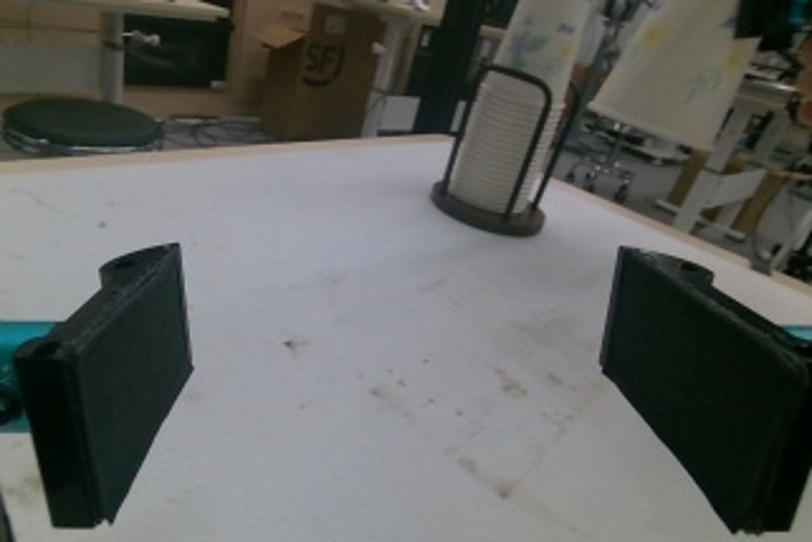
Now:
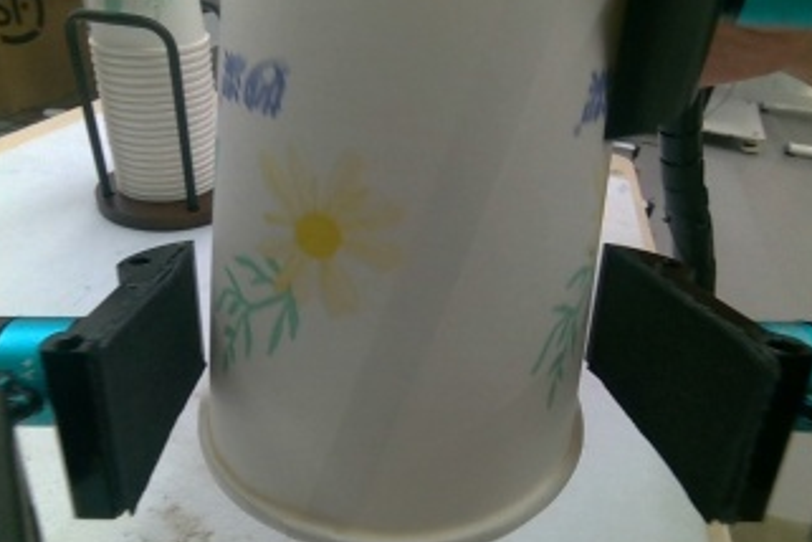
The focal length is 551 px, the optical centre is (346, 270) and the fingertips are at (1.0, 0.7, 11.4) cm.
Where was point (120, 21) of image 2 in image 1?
[520, 77]
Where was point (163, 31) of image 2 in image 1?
[548, 92]
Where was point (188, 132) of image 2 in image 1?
[528, 166]
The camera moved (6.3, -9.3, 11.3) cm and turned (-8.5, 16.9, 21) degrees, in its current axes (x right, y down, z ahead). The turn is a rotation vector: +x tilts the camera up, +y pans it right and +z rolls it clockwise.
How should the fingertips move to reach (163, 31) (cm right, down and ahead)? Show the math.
In image 1: (548, 92)
Lens distortion: small
Without the rotation = (548, 92) rotated by (8.5, -16.9, -21) degrees = (295, -26)
Parallax in x = 295 - 163 = 132 px
Pixels from centre = 295 - 346 = -51 px
Depth = (focal length · move right - pixels from centre · move ahead) / parallax = (551 · 6.3 - (-51) · 11.3) / 132 = (3471.3 - (-576.3)) / 132 = 4047.6 / 132 = 30.7 cm
Right of the camera = (x - centre x) · depth / focal length = (163 - 346) · 30.7 / 551 = -10.2 cm
Down from the camera = (y - centre y) · depth / focal length = (31 - 270) · 30.7 / 551 = -13.3 cm
Offset = (right, down, depth) - fingertips = (-10.2, -13.3, 30.7) - (1.0, 0.7, 11.4) = (-11.2, -14.0, 19.3) cm
Is that point where the fingertips would close? no
